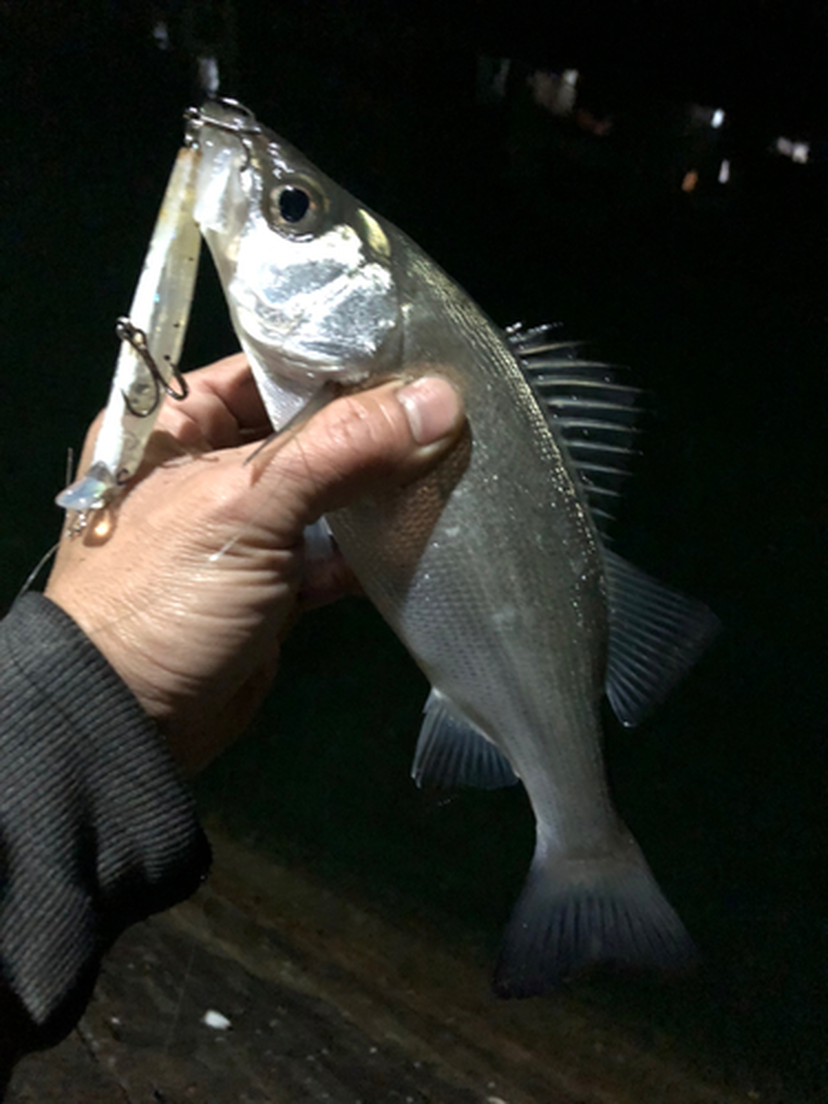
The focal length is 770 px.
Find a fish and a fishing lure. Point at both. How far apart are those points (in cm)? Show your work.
Fish: pixel (471, 533), depth ≈ 21.2 cm
Fishing lure: pixel (144, 345), depth ≈ 19.8 cm
Offset across the image ≈ 9.8 cm
Depth offset = 21.2 - 19.8 = 1.4 cm
Distance = sqrt(offset across the image^2 + depth offset^2) = sqrt(9.8^2 + 1.4^2) = 9.9 cm
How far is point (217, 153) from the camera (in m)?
0.195
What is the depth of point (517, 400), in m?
0.214
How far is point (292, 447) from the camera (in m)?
0.191
